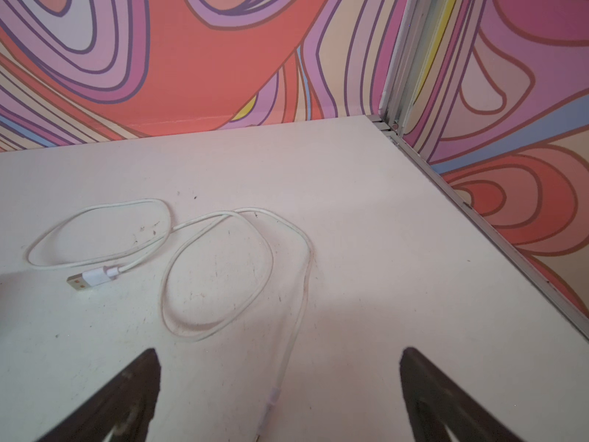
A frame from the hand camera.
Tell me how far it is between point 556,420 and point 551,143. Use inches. Looks like 8.4 inches.
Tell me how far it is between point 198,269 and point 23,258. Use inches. Looks like 6.1 inches.
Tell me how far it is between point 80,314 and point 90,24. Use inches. Looks like 12.8 inches.
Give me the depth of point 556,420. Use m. Maybe 0.145 metres.
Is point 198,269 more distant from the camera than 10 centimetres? yes
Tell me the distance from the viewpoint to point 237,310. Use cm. The camera is 17.8 centimetres from point 237,310.
